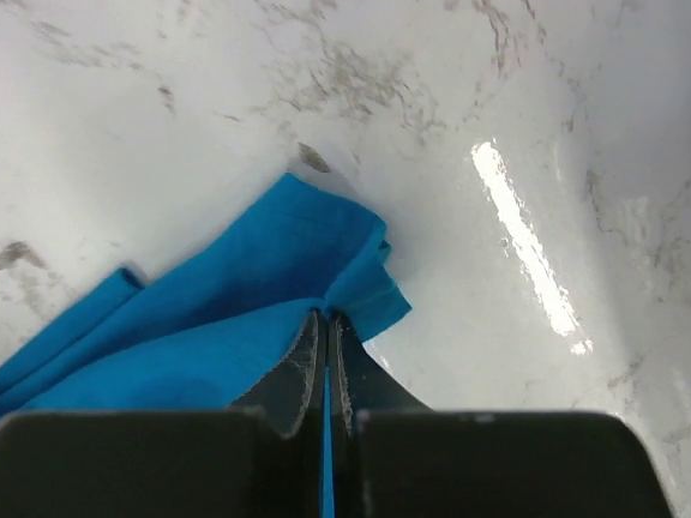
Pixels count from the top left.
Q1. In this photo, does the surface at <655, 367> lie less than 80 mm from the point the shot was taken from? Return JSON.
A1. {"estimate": false}

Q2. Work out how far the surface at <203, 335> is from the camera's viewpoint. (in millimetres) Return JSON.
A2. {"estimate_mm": 186}

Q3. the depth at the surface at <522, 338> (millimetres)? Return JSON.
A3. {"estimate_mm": 173}

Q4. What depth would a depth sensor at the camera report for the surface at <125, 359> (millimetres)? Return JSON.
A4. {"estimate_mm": 191}

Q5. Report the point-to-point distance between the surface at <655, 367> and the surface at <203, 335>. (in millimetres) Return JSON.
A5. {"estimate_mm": 170}

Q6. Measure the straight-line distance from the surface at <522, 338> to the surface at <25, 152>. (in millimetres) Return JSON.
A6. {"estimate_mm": 201}

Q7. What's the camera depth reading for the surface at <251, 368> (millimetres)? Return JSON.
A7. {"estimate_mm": 187}

